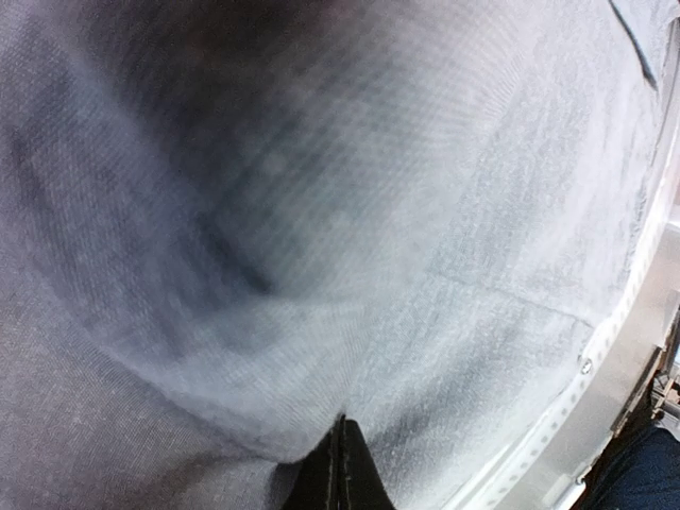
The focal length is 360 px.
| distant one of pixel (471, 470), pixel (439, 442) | pixel (471, 470) |
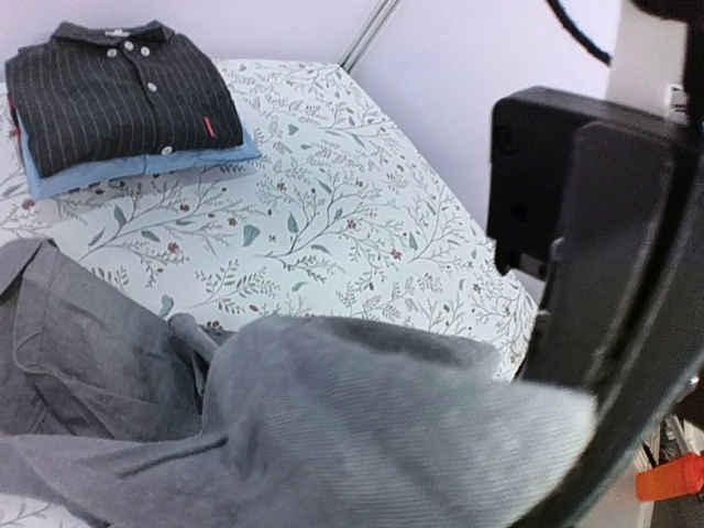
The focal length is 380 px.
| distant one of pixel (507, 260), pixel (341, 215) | pixel (341, 215) |
